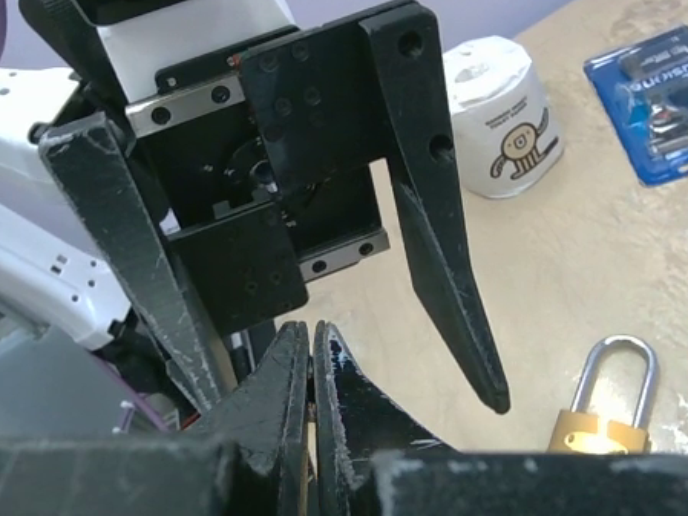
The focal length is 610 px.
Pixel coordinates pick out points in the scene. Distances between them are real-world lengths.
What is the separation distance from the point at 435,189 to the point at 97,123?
100 mm

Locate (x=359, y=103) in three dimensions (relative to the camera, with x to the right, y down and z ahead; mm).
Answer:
(5, -50, 197)

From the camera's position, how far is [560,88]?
654 mm

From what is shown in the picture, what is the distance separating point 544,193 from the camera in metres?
0.575

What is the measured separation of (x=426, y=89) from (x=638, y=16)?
60.7cm

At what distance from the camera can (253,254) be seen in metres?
0.217

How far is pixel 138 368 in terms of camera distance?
0.503m

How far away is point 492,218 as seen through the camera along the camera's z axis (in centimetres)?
58.7

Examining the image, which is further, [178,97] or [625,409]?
[625,409]

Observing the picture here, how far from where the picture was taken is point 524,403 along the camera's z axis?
0.459m

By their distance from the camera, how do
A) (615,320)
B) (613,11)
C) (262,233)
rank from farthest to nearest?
(613,11) > (615,320) > (262,233)

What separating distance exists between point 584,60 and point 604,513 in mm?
713

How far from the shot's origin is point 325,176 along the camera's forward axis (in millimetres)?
207

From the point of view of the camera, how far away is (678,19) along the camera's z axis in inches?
24.98

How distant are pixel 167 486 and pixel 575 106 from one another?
0.665 m

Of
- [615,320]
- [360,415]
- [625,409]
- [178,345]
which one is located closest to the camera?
[360,415]

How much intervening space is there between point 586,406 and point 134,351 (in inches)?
13.94

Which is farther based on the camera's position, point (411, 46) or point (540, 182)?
point (540, 182)

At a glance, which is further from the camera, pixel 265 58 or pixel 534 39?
pixel 534 39

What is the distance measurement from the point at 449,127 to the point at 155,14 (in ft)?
0.312

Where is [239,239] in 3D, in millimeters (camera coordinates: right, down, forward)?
(-37, -7, 212)

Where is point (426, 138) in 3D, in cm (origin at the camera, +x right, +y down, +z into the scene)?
(2.5, -3.6, 18.4)

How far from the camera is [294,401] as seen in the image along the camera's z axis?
0.092 meters
